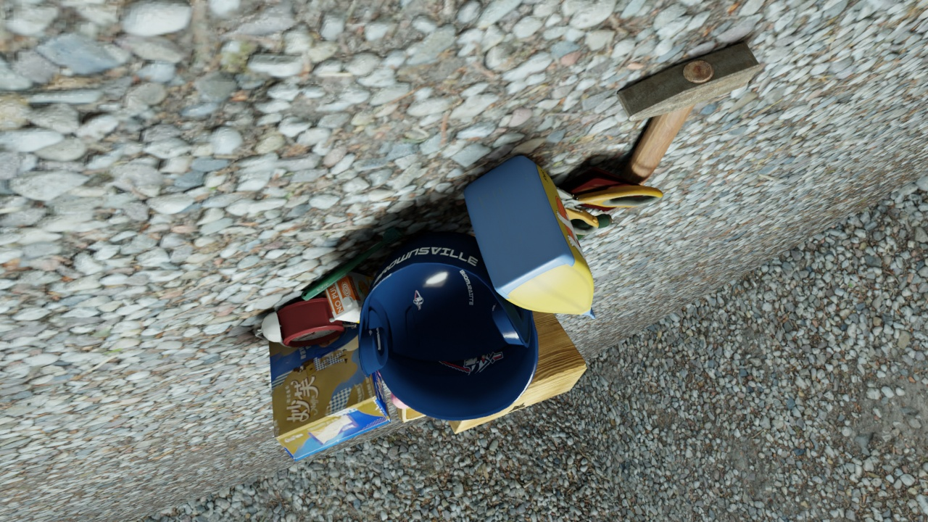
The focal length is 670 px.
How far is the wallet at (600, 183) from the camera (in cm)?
94.7
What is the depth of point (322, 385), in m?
0.980
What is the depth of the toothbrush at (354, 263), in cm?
88.7
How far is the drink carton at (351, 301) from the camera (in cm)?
96.4
